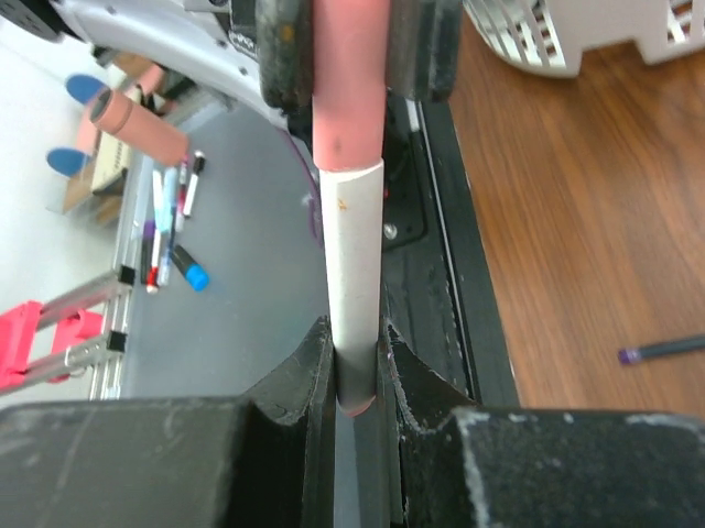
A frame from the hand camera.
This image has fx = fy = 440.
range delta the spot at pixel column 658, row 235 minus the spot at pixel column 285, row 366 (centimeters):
21.4
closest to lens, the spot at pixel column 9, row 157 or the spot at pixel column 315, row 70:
spot at pixel column 315, row 70
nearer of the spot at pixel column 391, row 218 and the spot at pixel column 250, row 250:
spot at pixel column 391, row 218
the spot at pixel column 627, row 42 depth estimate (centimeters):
36.9
